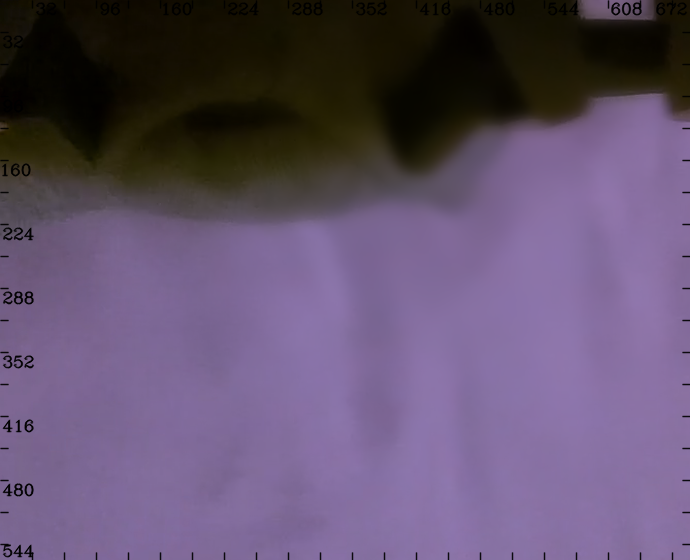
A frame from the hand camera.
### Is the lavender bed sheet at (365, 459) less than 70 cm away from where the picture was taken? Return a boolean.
true

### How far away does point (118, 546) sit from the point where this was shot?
32.6 cm

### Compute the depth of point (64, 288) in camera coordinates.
26.0 cm

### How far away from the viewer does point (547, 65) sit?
9.1 cm

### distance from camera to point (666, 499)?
33.1 cm

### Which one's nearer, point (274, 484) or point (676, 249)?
point (676, 249)

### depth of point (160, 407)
29.1 cm

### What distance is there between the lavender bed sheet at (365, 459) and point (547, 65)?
24.3 cm

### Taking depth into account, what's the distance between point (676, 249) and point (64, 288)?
21.9 cm

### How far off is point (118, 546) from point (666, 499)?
25.6 cm

